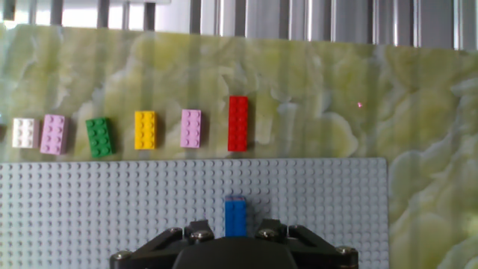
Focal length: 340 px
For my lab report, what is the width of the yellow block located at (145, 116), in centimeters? 1.7 centimeters
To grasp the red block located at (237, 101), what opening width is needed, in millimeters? 15 millimeters
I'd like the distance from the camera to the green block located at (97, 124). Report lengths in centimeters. 27.6 centimeters
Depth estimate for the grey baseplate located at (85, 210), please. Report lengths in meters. 0.281 meters
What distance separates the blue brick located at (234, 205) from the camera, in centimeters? 26.4 centimeters
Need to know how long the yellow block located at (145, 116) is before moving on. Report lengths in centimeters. 3.1 centimeters
